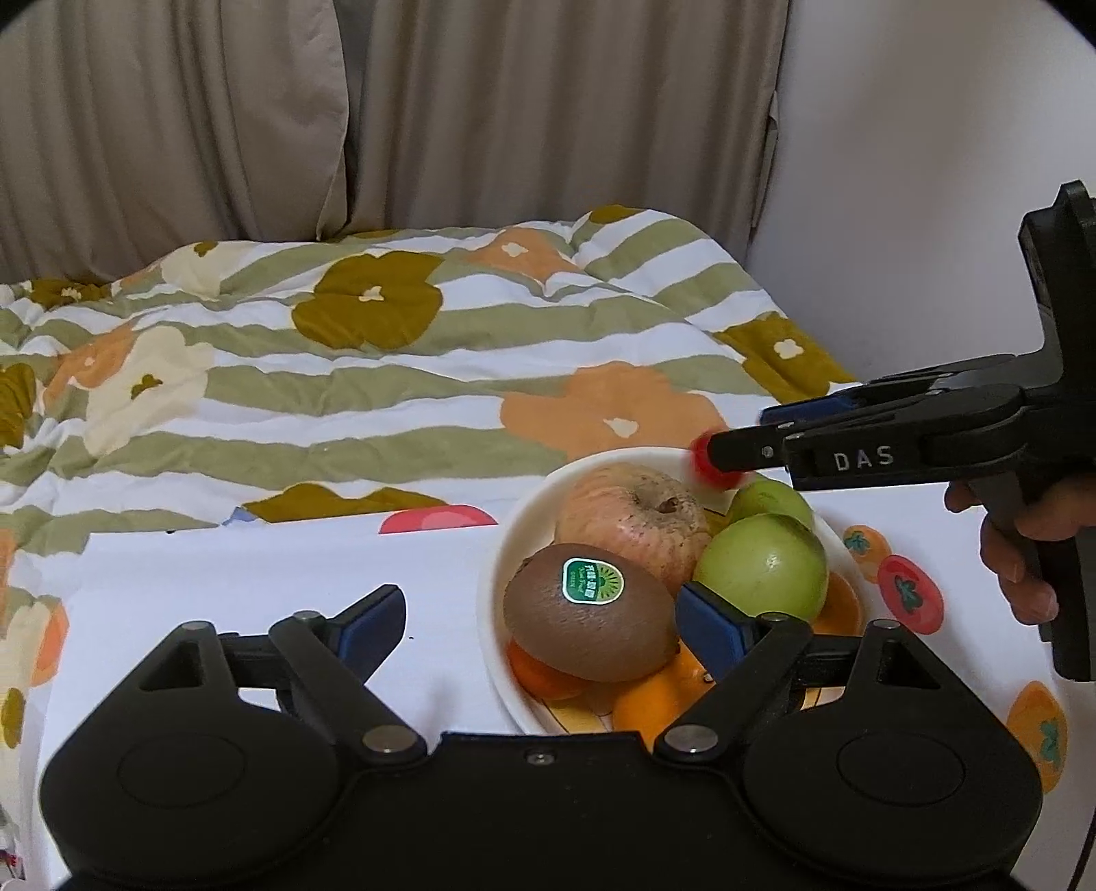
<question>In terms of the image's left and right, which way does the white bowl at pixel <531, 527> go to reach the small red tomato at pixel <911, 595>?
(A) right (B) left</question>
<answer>A</answer>
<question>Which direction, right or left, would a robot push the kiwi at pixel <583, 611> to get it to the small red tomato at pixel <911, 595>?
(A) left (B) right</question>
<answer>B</answer>
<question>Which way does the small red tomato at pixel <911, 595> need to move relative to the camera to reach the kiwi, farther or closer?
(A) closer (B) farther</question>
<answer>A</answer>
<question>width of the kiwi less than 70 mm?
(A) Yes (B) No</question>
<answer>A</answer>
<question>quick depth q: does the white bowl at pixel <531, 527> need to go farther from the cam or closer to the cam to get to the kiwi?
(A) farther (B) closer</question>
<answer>B</answer>
